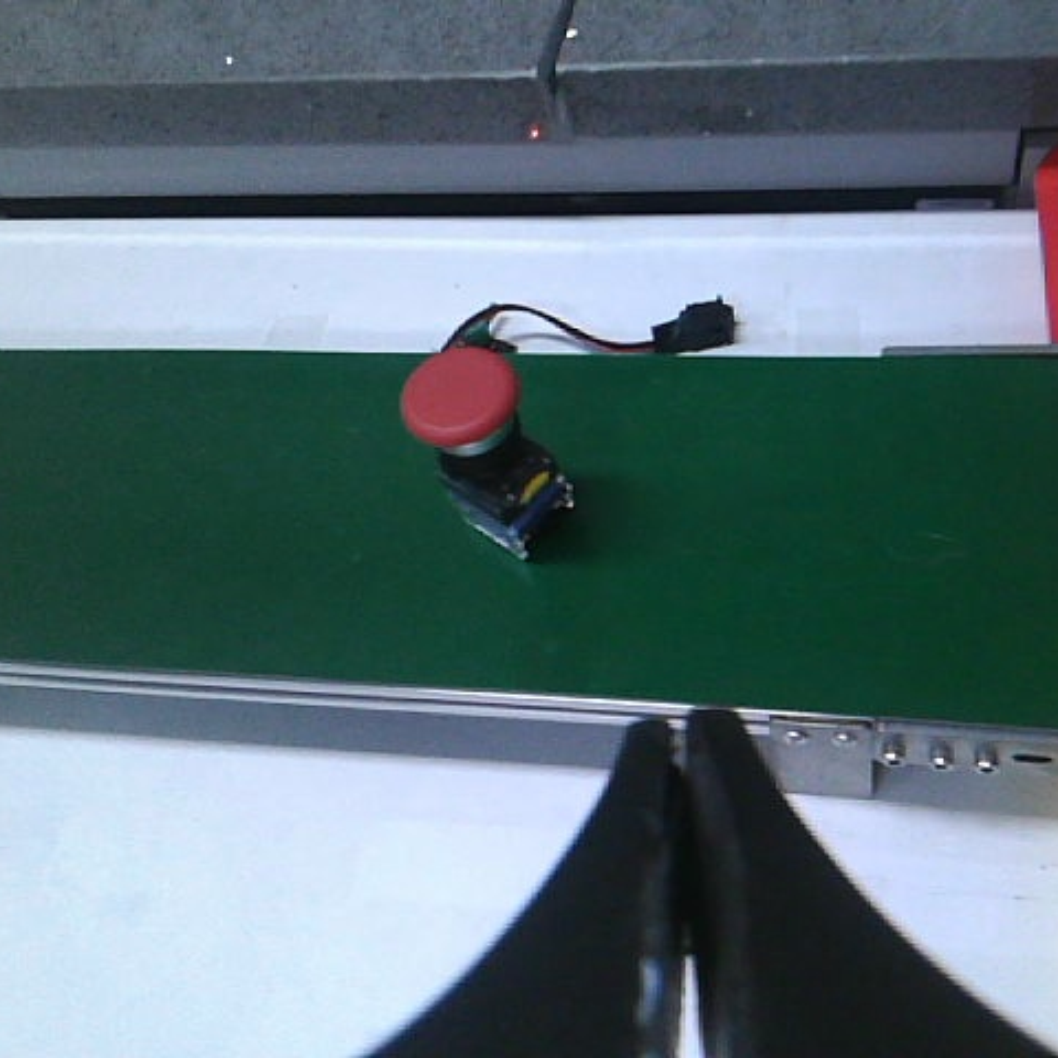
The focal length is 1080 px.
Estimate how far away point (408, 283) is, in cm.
57.5
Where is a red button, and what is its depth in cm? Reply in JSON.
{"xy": [463, 395], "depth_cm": 33.8}
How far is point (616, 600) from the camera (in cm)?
37.6
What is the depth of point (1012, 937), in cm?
36.3
